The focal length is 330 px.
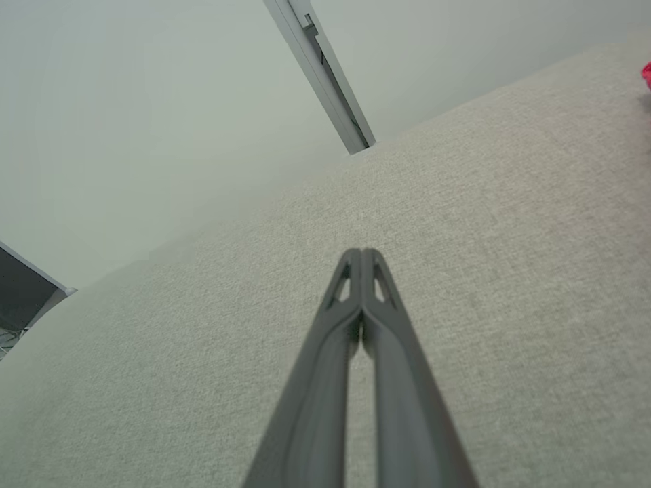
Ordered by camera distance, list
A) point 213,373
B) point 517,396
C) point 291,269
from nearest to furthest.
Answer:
point 517,396 < point 213,373 < point 291,269

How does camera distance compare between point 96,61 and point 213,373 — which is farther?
point 96,61

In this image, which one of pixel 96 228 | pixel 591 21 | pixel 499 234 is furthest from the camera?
pixel 96 228

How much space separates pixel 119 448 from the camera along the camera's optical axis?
229mm

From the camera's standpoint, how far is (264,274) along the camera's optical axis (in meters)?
0.284

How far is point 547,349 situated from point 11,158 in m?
1.043

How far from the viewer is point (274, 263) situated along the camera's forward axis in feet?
0.943

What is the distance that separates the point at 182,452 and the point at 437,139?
31.4cm

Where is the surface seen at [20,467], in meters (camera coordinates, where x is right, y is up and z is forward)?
(-0.245, -0.180, 0.279)

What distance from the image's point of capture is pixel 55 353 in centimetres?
41.2

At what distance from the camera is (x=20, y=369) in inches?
17.87

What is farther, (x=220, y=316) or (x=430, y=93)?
(x=430, y=93)

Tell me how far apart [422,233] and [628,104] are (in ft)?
0.579

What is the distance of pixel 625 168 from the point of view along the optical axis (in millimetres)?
171

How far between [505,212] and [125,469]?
0.926 ft

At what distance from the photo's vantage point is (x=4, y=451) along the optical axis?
0.313 meters

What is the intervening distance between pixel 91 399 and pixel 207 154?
0.547 metres

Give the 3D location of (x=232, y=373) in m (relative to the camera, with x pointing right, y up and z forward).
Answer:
(-0.059, -0.082, 0.220)

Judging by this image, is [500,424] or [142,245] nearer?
[500,424]

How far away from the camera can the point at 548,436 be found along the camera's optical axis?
113mm

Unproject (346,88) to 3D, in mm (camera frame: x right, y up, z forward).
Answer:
(41, 295, 624)

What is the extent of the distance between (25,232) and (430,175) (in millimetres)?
1086

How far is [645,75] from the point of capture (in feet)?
0.619
